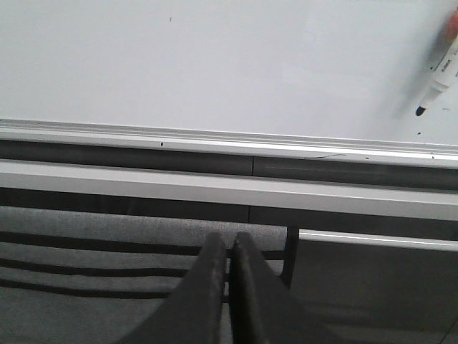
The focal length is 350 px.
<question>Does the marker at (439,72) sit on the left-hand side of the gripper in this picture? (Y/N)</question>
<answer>N</answer>
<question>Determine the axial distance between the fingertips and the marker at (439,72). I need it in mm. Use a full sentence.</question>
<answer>The fingertips would draw level with the marker at (439,72) after a forward move of 141 mm.</answer>
